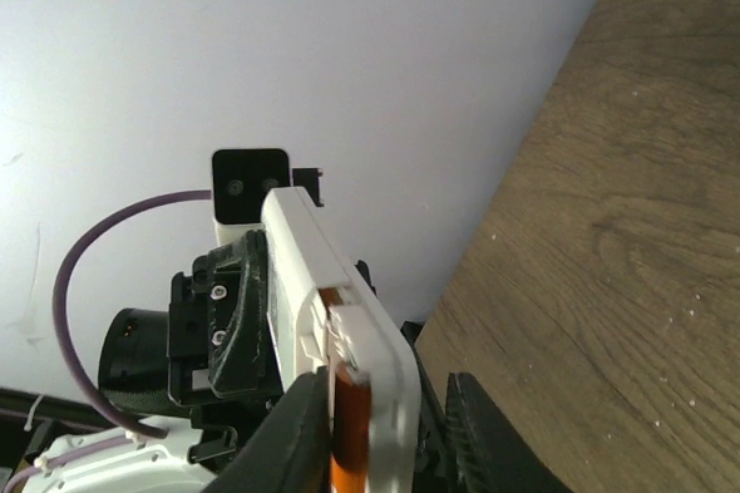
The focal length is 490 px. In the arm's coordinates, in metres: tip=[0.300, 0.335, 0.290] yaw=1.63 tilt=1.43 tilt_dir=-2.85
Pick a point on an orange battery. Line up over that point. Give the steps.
Orange battery: at (353, 388)
Spot straight below the gripper: (407, 402)
Offset right in the image ≈ 0.003 m
Offset up in the image ≈ -0.002 m
Image right, in the arm's axes = (cos(yaw), sin(yaw)) = (cos(1.63), sin(1.63)) = (-0.059, 0.998)
Image up, in the arm's axes = (-sin(yaw), cos(yaw)) = (-0.998, -0.059)
Move = offset right × image right + offset up × image up = 0.003 × (-0.059, 0.998) + (-0.002) × (-0.998, -0.059) = (0.002, 0.003) m
Goal = tip + move = (0.300, 0.335) + (0.002, 0.003) = (0.302, 0.338) m
Length of the move = √(0.002² + 0.003²) = 0.004 m
Lined up to begin with (within 0.02 m)? 0.004 < 0.02, so yes
